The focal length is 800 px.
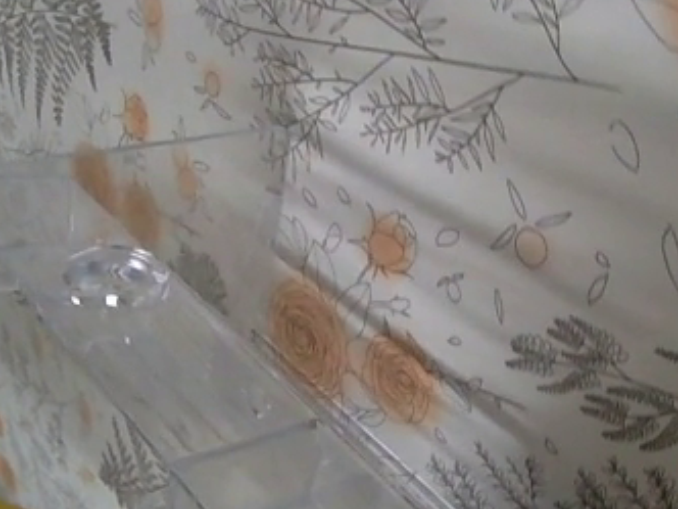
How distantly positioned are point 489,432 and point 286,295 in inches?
3.38

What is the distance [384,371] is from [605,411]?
73mm

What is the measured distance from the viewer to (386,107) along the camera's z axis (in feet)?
0.680

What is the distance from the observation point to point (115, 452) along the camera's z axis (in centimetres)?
40.4

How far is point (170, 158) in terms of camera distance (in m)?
0.299

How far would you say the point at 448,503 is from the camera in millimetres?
222

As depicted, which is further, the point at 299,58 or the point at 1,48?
the point at 1,48

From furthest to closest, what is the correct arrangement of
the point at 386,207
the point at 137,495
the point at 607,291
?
the point at 137,495, the point at 386,207, the point at 607,291

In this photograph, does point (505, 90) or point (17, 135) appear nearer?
point (505, 90)

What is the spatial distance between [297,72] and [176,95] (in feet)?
0.229

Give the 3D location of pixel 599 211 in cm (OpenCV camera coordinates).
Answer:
(5.5, -0.9, 16.5)

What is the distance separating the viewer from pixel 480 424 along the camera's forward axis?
20.5 centimetres

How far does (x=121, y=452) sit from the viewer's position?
399mm

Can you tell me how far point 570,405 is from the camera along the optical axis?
0.596 ft

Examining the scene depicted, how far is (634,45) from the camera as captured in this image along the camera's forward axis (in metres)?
0.151

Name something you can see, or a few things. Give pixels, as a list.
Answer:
- clear plastic box (256,448)

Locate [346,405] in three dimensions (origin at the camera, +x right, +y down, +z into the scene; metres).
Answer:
(0.003, 0.047, 0.249)

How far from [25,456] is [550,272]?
44.6 cm
